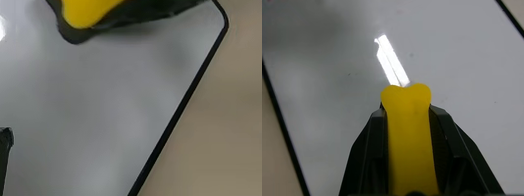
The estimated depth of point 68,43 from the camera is 187 millimetres.
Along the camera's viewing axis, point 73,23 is 174 millimetres out.
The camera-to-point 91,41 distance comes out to 194 millimetres.
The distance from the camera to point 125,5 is 177 millimetres.
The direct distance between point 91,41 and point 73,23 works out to 22 millimetres.
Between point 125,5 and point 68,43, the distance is 34 millimetres.
